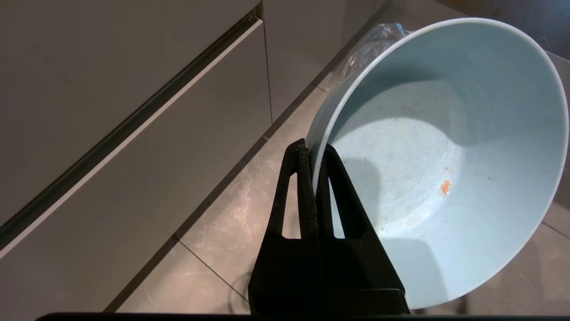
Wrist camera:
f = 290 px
**Give the depth of the spot at pixel (274, 162) relative to the camera. I need it in m.**
0.801 m

**Tell me how far into the scene the spot at pixel (386, 33) sits, measured from the camera. I need it in m.**
0.538 m

**please estimate depth for the spot at pixel (31, 196)
I need it in m.**
0.289 m

